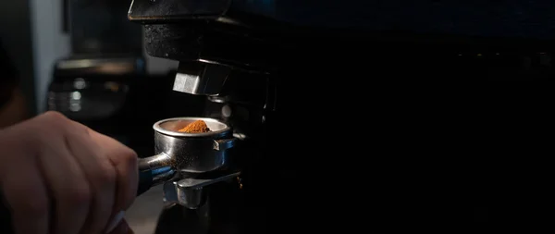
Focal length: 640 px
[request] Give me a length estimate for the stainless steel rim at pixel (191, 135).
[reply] 3 in
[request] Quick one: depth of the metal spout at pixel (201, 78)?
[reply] 22 in
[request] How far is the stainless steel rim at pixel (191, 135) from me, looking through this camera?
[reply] 21 in
